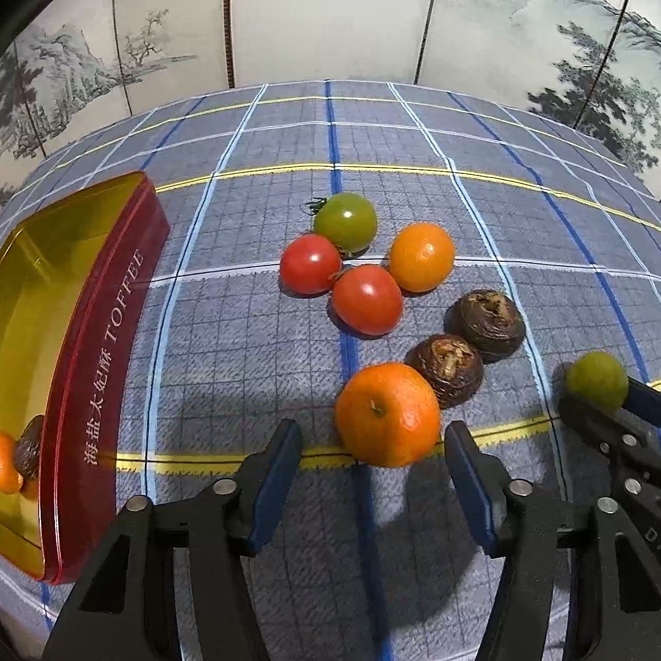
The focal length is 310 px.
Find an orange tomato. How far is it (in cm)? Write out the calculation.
Position in the image: (421, 257)
Endpoints: (402, 228), (439, 284)
Apparent size = sqrt((439 - 402)^2 + (284 - 228)^2) = 67 px
True size ≈ 3.5 cm
Distance from the camera = focal length * true size / apparent size = 310 * 3.5 / 67 = 16.2 cm
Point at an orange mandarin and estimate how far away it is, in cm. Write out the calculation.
Position in the image: (388, 415)
Endpoints: (334, 424), (439, 407)
Apparent size = sqrt((439 - 334)^2 + (424 - 407)^2) = 106 px
True size ≈ 3.9 cm
Distance from the camera = focal length * true size / apparent size = 310 * 3.9 / 106 = 11.4 cm
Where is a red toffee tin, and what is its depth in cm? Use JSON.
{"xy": [106, 331], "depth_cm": 11.3}
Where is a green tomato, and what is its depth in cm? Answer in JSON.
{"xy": [345, 221], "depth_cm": 15.4}
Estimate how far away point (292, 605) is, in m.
0.09
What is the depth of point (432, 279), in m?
0.16
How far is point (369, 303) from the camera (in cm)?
13.6
